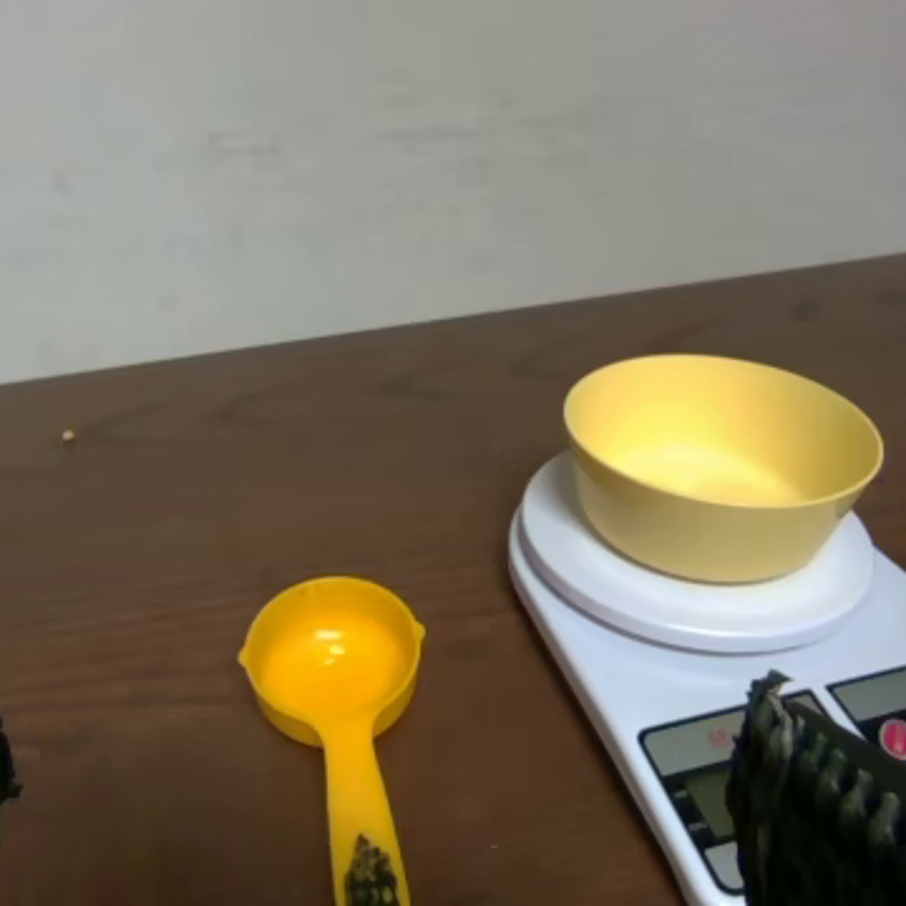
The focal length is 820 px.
(1) From the tips of the fingers, how far is it to the white scale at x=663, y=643 (inches)?
Solution: 9.1 inches
(2) How far are you from the yellow scoop at x=328, y=655? Measure from the fingertips. Give it in inches.
Solution: 9.5 inches
(3) After a 16 inches push forward along its pointing axis, is the end effector still shy of the bowl at x=726, y=451?
Solution: no
(4) distance left right from fingers to the bowl at x=726, y=451 (inches)?
Solution: right: 6.2 inches
